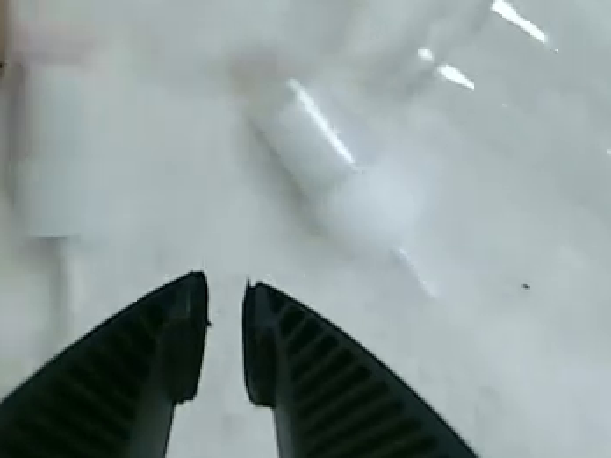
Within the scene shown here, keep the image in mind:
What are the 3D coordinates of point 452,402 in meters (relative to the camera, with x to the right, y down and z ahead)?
(0.038, 0.045, 0.210)

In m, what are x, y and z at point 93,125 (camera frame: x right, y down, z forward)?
(-0.052, -0.026, 0.193)

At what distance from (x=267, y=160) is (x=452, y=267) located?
0.055 metres

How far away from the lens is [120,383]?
11.0 centimetres

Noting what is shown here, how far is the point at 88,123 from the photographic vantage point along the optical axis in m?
0.193

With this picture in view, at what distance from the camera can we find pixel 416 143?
0.659 feet

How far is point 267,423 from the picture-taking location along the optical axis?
0.208 m

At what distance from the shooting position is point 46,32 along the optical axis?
0.188 m

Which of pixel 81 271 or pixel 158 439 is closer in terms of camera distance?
pixel 158 439

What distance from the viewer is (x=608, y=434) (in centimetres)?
21.5

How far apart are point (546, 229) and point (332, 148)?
0.061 metres

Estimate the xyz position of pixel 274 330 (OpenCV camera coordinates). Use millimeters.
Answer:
(-5, 17, 131)

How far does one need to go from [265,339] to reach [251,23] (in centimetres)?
9.2

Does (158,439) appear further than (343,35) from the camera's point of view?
No

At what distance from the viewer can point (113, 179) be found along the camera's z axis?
196 mm

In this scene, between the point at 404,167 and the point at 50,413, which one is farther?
the point at 404,167

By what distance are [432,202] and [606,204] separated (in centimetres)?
4.4

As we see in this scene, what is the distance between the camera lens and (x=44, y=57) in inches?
7.33

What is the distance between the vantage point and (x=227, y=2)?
0.191 meters

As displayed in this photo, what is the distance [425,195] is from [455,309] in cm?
3.1

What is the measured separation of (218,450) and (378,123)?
0.094m
